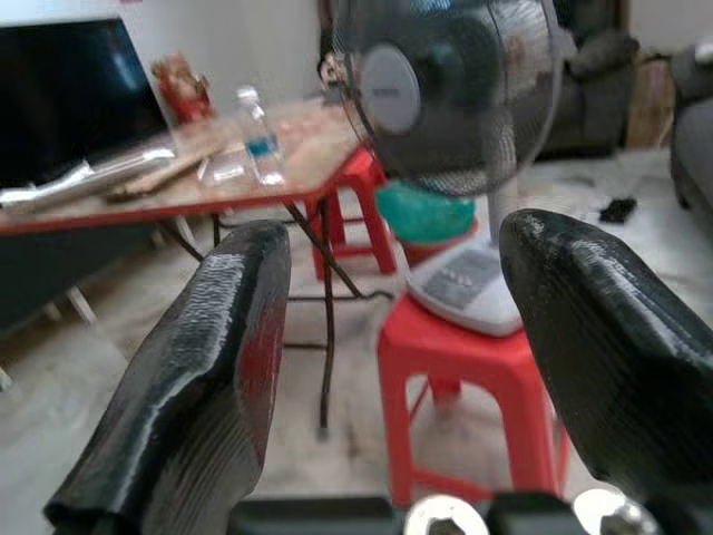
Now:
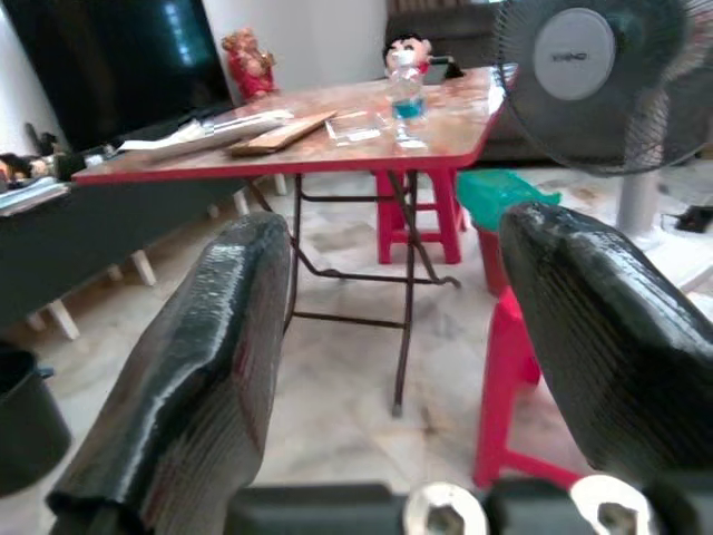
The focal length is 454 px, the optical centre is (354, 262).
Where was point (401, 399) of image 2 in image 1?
[327, 422]
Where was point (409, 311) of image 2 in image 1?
[330, 331]
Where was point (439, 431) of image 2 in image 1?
[363, 452]
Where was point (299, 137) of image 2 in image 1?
[171, 179]
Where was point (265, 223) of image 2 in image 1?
on the gripper
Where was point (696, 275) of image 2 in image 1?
hidden
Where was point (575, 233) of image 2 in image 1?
on the gripper
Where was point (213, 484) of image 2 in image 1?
on the gripper
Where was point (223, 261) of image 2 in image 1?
on the gripper
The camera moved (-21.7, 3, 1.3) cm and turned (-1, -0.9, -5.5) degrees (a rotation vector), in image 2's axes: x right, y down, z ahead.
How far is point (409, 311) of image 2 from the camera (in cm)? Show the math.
Match in image 1: (330, 331)
Lens distortion: small
With the camera's turn undone = (330, 331) rotated by (1, 0.9, 5.5) degrees = (331, 321)
Parallax in x = 331 - 409 = -78 px
Pixels from centre = 331 - 354 = -23 px
Depth = (focal length * move right - pixels from centre * move ahead) / parallax = (454 * (-21.7) - (-23) * 1.3) / (-78) = (-9851.8 - (-29.9)) / (-78) = -9821.9 / (-78) = 125.9 cm
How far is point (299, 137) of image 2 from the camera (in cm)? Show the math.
Match in image 1: (171, 179)
Lens distortion: small
With the camera's turn undone = (171, 179) rotated by (1, 0.9, 5.5) degrees = (188, 155)
Parallax in x = 188 - 299 = -111 px
Pixels from centre = 188 - 354 = -166 px
Depth = (focal length * move right - pixels from centre * move ahead) / parallax = (454 * (-21.7) - (-166) * 1.3) / (-111) = (-9851.8 - (-215.8)) / (-111) = -9636 / (-111) = 86.8 cm
